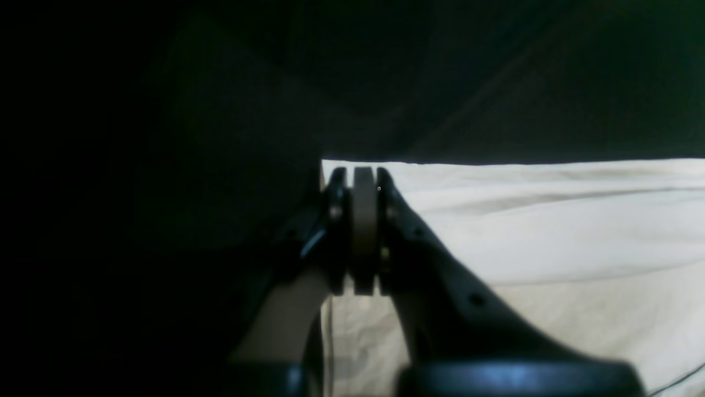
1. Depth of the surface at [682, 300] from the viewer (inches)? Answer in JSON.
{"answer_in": 8.5}
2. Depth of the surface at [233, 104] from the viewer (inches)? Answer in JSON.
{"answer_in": 7.3}
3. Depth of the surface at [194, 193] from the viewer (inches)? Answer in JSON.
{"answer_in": 7.1}
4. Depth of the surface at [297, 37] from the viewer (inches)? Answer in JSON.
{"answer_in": 7.5}
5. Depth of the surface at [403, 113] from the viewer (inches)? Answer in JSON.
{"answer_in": 7.8}
